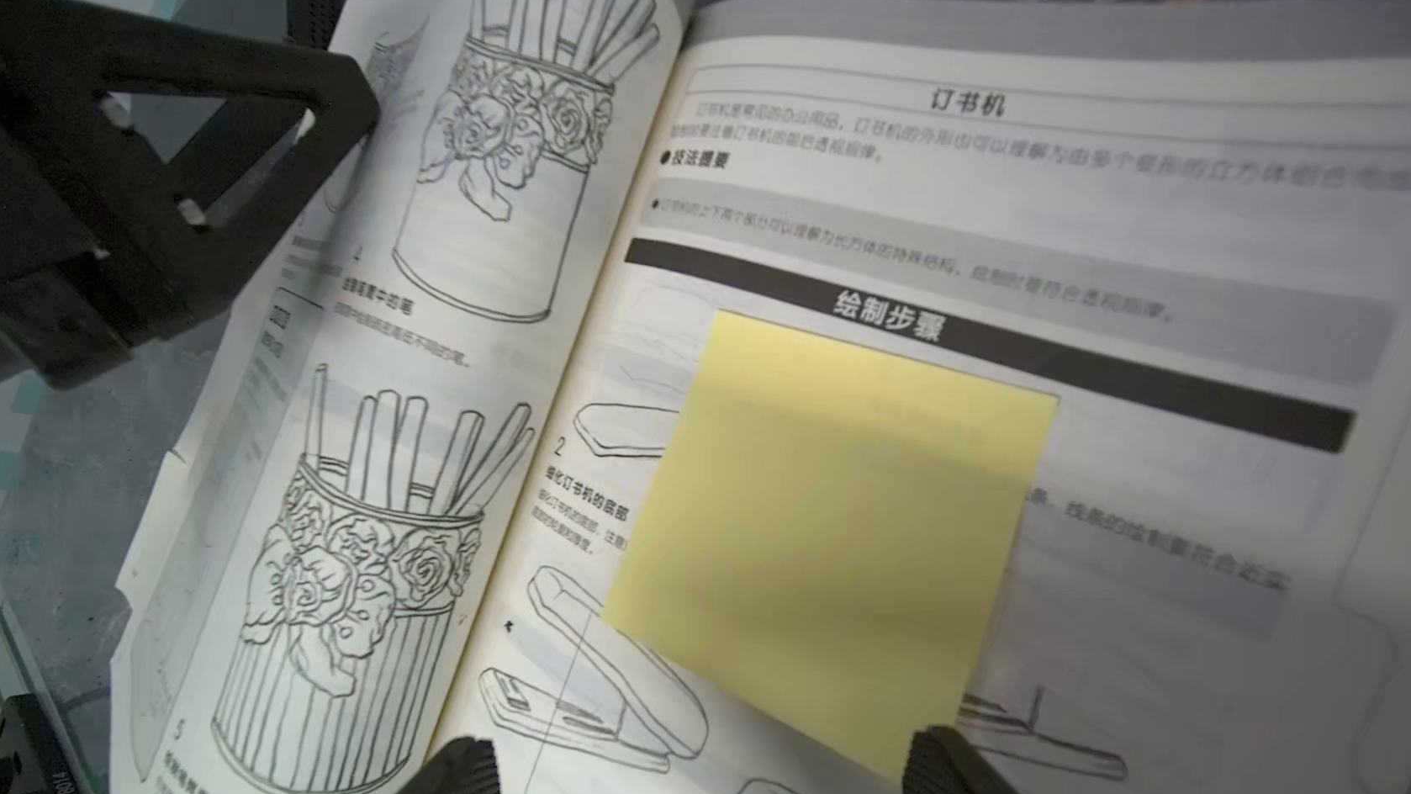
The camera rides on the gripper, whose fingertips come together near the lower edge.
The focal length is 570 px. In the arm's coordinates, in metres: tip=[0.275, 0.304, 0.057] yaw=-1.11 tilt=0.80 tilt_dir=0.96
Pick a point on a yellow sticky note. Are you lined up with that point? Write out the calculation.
Yellow sticky note: at (821, 542)
Going straight down, the gripper lands at: (776, 733)
Error right in the image ≈ 0.013 m
Error up in the image ≈ 0.039 m
Image right, in the arm's axes = (cos(yaw), sin(yaw)) = (cos(-1.11), sin(-1.11)) = (0.445, -0.896)
Image up, in the arm's axes = (-sin(yaw), cos(yaw)) = (0.896, 0.445)
Move = error right × image right + error up × image up = 0.013 × (0.445, -0.896) + 0.039 × (0.896, 0.445) = (0.041, 0.006) m
Goal = tip + move = (0.275, 0.304) + (0.041, 0.006) = (0.316, 0.310) m
Length of the move = √(0.041² + 0.006²) = 0.041 m
Lined up (within 0.02 m)? 0.041 ≥ 0.02, so no
